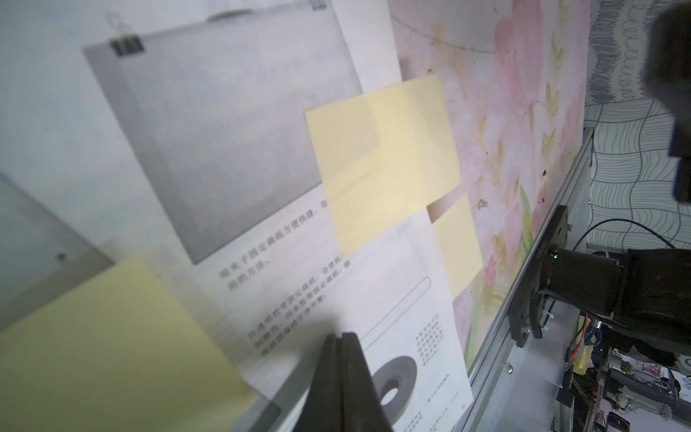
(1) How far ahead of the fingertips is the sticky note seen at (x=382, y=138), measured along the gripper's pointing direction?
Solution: Around 0.041 m.
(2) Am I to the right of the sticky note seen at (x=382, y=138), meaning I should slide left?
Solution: No.
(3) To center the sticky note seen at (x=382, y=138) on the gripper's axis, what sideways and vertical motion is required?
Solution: Right by 0.017 m / up by 0.068 m.
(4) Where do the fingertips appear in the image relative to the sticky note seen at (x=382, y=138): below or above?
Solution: Below.
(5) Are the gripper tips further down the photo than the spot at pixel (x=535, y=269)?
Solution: Yes.
